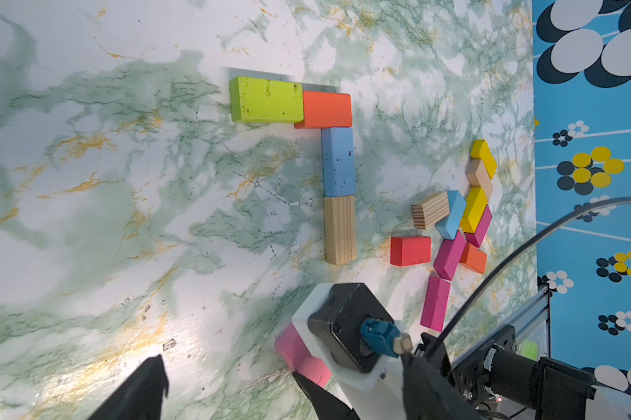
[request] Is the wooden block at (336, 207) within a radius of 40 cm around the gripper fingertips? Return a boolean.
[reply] true
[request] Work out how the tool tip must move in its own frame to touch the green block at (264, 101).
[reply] left 1.0 cm; up 3.8 cm; forward 18.7 cm
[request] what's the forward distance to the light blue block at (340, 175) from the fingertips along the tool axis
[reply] 20.9 cm
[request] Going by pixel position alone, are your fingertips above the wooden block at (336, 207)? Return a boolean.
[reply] false
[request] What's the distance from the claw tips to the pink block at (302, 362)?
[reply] 19.1 cm
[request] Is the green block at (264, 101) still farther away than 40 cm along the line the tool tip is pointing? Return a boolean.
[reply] false
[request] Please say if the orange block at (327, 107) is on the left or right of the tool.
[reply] right
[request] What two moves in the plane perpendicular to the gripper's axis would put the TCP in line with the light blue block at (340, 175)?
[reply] right 5.9 cm; down 3.0 cm
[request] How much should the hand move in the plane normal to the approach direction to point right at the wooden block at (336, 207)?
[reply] right 5.5 cm; down 5.4 cm
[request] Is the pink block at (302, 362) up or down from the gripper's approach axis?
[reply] down
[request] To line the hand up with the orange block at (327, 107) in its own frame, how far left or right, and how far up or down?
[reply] right 4.5 cm; up 2.5 cm
